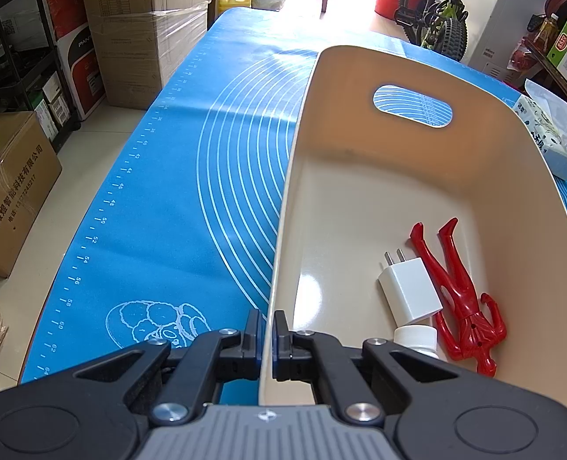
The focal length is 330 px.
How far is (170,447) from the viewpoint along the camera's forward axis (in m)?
0.046

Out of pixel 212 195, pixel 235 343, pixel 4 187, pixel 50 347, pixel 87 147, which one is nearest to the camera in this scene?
pixel 235 343

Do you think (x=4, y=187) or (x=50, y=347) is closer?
(x=50, y=347)

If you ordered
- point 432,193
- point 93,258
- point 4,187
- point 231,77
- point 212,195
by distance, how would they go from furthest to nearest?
point 4,187 > point 231,77 > point 432,193 > point 212,195 > point 93,258

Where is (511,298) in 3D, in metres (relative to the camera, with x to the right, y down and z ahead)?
(0.187, 0.054, 0.216)

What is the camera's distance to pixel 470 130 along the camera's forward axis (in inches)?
10.70

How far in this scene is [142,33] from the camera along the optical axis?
73.9 centimetres

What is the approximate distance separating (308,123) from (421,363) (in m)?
0.249

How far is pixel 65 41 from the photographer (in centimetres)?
68.8

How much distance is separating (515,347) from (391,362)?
203 millimetres

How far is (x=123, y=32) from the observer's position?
73.5 centimetres

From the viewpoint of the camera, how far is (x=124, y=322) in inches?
8.39

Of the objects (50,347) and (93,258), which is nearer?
(50,347)

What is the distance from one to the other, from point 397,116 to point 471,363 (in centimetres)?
22.7

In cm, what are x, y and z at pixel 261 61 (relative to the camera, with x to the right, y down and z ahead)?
(-2.8, -23.6, 41.4)

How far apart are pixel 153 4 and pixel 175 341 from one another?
0.852m

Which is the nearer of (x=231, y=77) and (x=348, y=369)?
(x=348, y=369)

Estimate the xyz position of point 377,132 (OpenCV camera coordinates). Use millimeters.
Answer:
(92, -94, 299)

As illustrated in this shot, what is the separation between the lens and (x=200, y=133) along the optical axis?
32.4 centimetres

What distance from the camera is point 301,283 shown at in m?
0.246

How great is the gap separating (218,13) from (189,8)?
0.371 m

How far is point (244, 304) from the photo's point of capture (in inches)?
9.23

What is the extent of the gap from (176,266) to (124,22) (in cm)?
85.0
